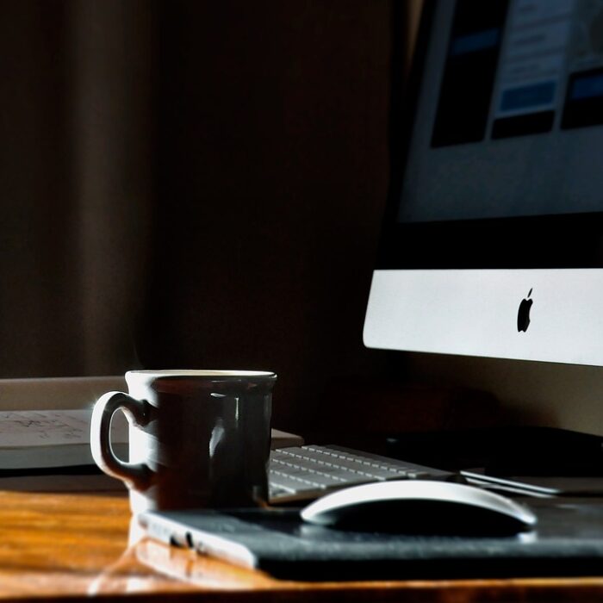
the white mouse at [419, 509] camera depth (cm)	76
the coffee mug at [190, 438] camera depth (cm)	85
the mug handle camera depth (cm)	84
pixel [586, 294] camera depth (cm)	107
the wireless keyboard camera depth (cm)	94
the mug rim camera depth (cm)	93
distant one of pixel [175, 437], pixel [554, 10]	pixel [554, 10]
